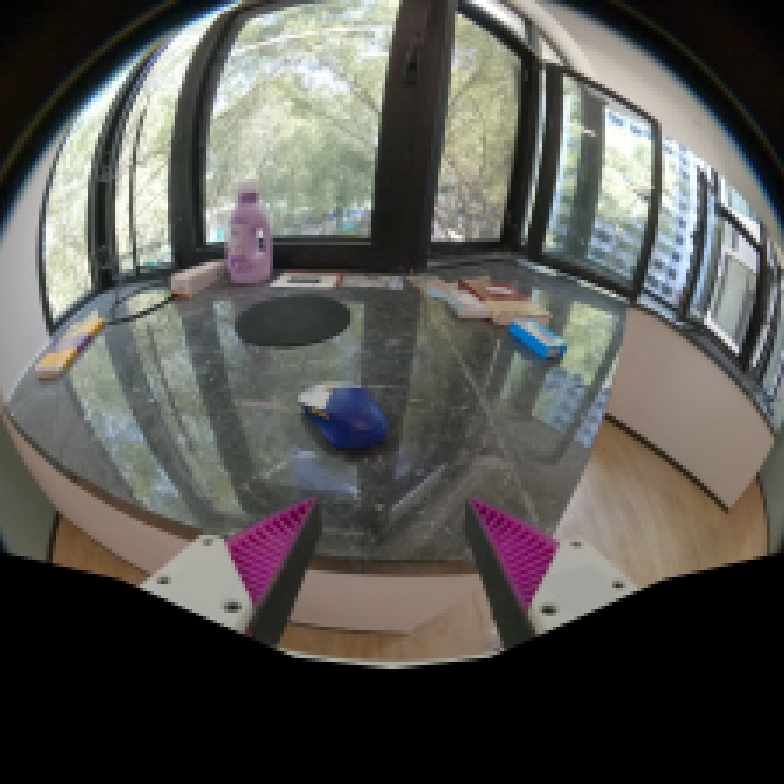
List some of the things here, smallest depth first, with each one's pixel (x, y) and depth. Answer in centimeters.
blue computer mouse: [348, 418]; 30.1 cm
blue box: [537, 337]; 52.0 cm
black round mat: [306, 320]; 53.4 cm
white box: [194, 281]; 60.7 cm
purple plastic bottle: [246, 264]; 64.4 cm

